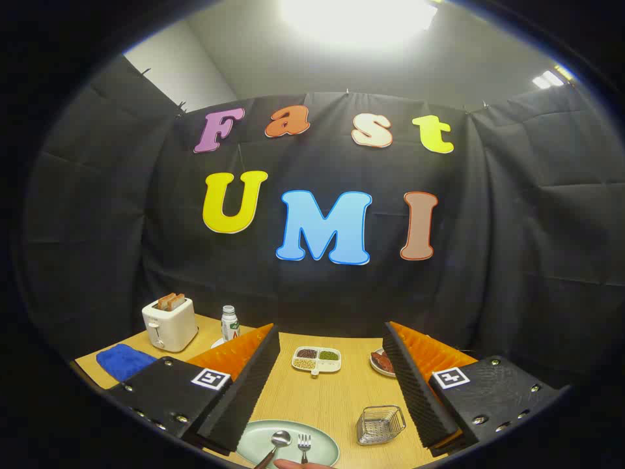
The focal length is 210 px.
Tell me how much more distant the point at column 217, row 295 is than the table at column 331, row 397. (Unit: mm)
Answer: 419
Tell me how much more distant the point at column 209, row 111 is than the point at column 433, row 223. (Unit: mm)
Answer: 107
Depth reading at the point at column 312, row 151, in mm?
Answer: 738
